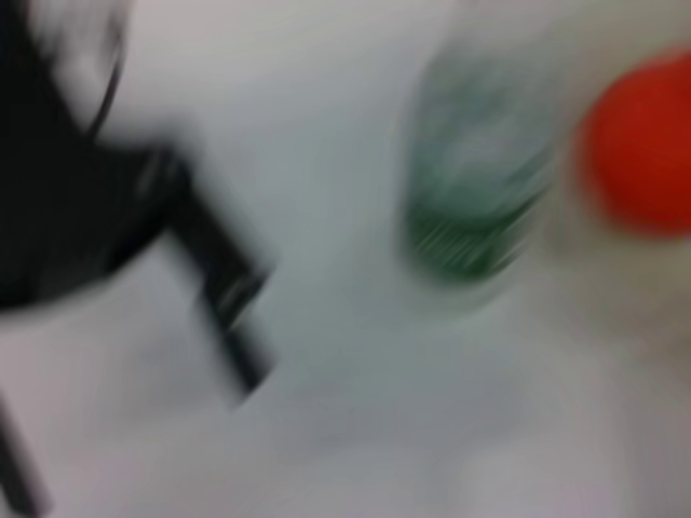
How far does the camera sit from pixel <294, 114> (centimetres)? Pixel <294, 114> sits about 43.8 centimetres away.
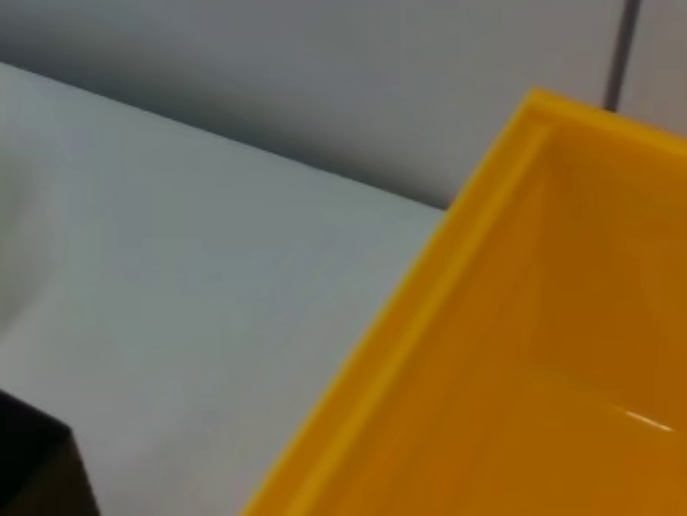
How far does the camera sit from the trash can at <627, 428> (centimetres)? The trash can at <627, 428> sits about 39.5 centimetres away.
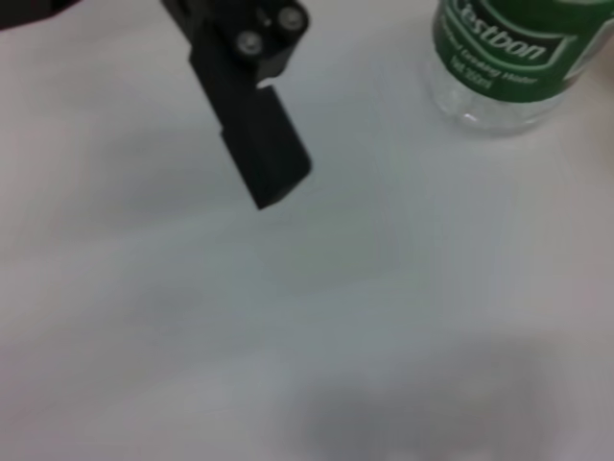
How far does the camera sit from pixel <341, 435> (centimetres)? Pixel <341, 435> sits about 20.2 centimetres away.
